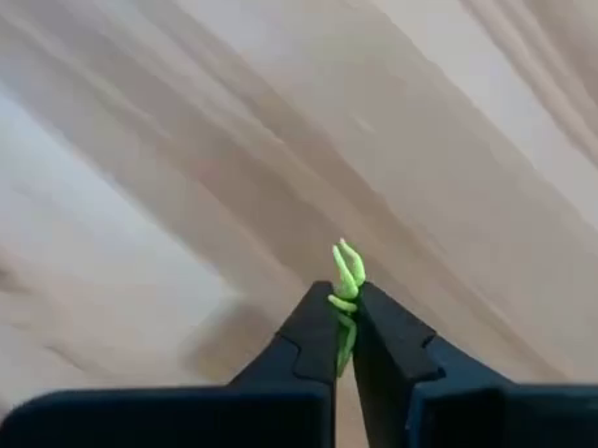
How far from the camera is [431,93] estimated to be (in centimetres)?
11.5

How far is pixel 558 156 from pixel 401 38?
0.181ft

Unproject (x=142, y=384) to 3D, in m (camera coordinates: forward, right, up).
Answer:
(0.142, -0.053, -0.054)

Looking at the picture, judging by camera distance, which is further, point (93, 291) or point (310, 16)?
point (93, 291)

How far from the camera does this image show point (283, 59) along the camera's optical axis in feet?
0.377

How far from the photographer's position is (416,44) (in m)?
0.112

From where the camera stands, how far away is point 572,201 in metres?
0.119

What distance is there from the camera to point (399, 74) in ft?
0.374

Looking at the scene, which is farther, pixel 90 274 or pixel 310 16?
pixel 90 274

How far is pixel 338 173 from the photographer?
0.121 m

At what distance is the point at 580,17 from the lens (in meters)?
0.108

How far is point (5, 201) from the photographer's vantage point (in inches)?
5.11

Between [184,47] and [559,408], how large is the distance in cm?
11.6

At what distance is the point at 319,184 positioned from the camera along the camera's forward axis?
12.3 centimetres

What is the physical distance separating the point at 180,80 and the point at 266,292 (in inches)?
2.63

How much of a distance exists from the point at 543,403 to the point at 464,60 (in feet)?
0.332

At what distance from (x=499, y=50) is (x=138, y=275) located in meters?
0.123

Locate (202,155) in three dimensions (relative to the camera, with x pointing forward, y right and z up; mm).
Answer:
(123, -28, 20)

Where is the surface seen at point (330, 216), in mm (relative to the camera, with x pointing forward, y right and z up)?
(125, 9, 2)

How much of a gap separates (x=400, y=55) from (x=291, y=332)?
80 mm
